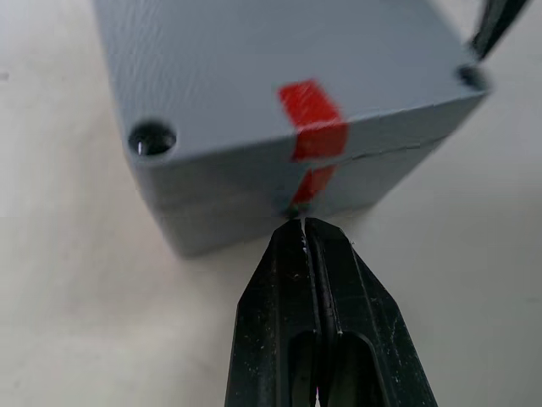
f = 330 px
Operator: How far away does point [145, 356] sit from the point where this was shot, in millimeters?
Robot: approx. 93 mm
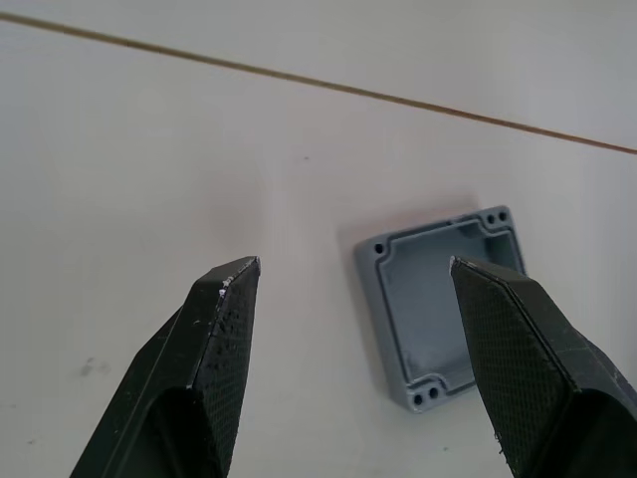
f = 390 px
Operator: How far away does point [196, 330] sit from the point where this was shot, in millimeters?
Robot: approx. 64 mm
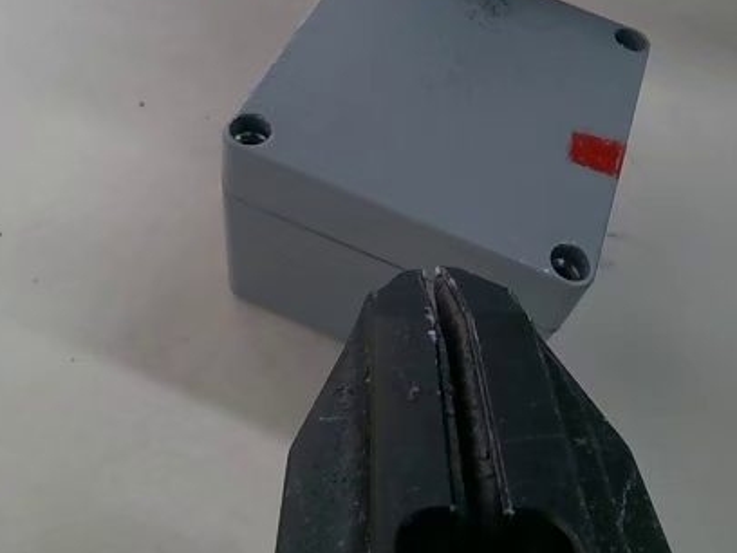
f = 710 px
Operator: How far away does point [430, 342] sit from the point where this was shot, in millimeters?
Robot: approx. 74 mm
